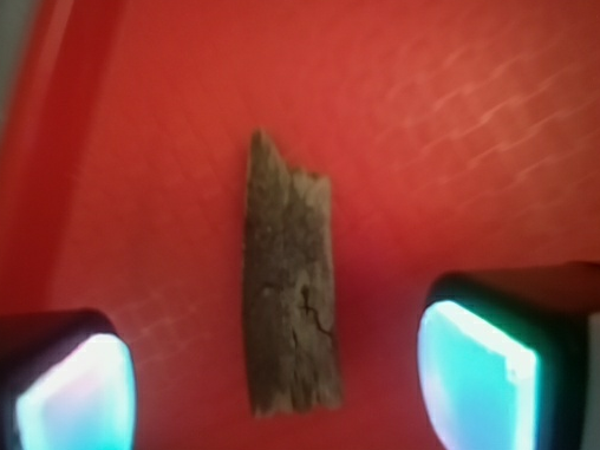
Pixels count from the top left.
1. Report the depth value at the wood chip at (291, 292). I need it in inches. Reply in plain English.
Seen from the camera, the wood chip at (291, 292) lies at a depth of 3.7 in.
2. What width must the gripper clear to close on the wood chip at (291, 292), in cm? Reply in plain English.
The real-world width of the wood chip at (291, 292) is close to 2.3 cm.
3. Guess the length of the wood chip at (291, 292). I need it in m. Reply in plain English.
The actual length of the wood chip at (291, 292) is close to 0.062 m.
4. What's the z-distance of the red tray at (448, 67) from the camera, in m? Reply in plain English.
The estimated depth of the red tray at (448, 67) from the camera is 0.102 m.
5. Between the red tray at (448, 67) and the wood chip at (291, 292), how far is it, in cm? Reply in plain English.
The segment joining the wood chip at (291, 292) and the red tray at (448, 67) has a length of 7.1 cm.
